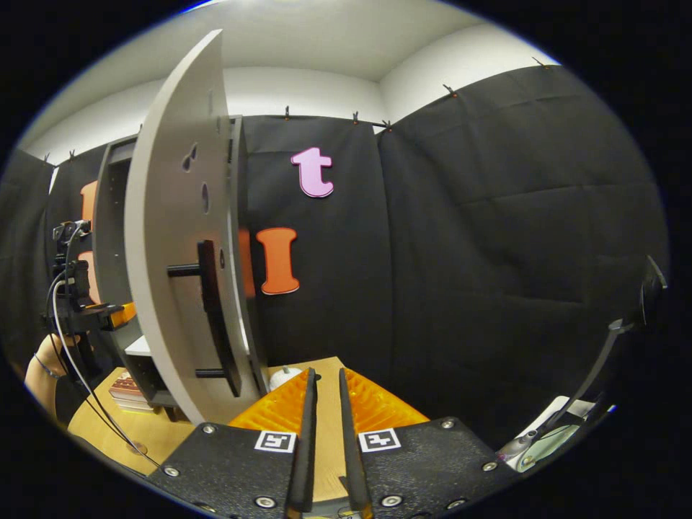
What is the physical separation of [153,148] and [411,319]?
1129mm

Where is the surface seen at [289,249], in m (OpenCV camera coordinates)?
(-0.248, -0.049, 0.992)

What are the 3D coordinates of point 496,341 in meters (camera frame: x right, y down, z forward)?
(0.530, 0.312, 0.631)

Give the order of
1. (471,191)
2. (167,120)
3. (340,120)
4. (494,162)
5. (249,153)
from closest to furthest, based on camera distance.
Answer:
(167,120) → (494,162) → (471,191) → (249,153) → (340,120)

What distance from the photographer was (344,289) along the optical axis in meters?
1.082

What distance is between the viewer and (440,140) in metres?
0.829

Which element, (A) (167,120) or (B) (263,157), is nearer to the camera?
(A) (167,120)

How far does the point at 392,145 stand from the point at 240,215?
40.64 inches

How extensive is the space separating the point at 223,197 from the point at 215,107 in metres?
0.192

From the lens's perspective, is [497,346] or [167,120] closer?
[167,120]

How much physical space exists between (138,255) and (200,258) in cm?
4.0

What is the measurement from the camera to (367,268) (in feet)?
3.666

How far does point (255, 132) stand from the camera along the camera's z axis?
0.937 meters

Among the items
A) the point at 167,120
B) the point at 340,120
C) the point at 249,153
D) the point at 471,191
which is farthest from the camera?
the point at 340,120

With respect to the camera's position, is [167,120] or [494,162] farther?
[494,162]

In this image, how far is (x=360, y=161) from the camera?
3.699 feet

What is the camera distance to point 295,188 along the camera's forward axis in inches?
39.72

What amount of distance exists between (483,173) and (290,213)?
825 mm

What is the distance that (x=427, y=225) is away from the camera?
96.3cm

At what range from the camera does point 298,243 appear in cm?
101.2

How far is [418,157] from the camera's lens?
974 mm

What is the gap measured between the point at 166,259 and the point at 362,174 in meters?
1.142

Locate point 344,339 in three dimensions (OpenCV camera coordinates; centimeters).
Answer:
(-0.3, 44.6, 108.0)
